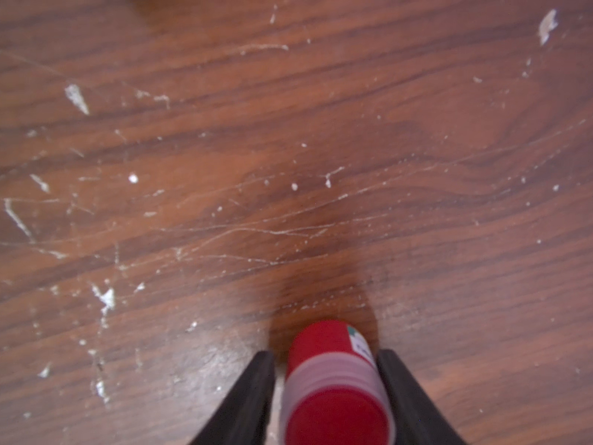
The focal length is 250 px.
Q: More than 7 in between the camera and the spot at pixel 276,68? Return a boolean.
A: false
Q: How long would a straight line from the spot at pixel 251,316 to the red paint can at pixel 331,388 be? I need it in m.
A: 0.044 m
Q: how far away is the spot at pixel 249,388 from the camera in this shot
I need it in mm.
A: 73 mm
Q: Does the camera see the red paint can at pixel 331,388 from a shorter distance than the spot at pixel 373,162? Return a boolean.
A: true
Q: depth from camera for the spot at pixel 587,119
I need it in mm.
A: 91 mm
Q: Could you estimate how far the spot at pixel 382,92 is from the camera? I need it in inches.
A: 3.6 in
